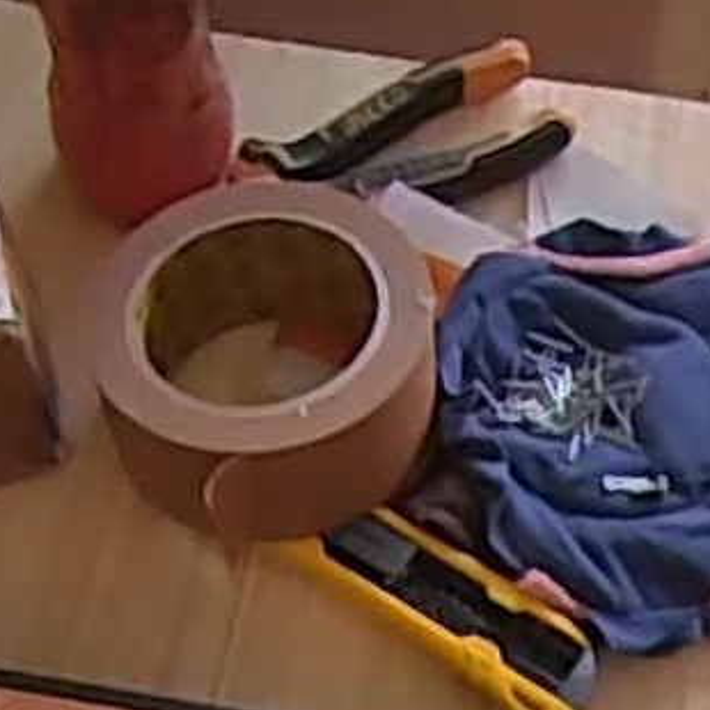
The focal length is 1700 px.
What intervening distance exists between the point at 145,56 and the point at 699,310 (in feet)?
0.662

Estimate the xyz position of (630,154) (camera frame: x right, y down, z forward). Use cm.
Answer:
(9.8, -7.1, 61.3)

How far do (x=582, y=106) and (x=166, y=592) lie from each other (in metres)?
0.234

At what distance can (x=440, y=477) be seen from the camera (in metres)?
0.538

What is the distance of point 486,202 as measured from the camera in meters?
0.594

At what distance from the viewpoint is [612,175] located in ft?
1.988

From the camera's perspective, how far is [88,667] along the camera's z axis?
527 millimetres

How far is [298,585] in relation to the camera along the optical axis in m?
0.531

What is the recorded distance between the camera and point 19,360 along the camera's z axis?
0.498 meters

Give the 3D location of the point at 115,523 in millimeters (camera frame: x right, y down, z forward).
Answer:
(-77, 54, 542)

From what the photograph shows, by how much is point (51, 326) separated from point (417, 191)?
13.3 cm

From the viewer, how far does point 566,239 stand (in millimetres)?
589

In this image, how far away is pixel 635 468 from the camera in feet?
1.767

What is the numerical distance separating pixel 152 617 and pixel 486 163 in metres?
0.198

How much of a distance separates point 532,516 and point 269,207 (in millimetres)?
130

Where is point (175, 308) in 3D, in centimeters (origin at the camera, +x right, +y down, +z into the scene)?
(-5.9, -1.5, 55.7)

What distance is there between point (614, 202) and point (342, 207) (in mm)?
107

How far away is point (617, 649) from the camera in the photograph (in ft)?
1.690
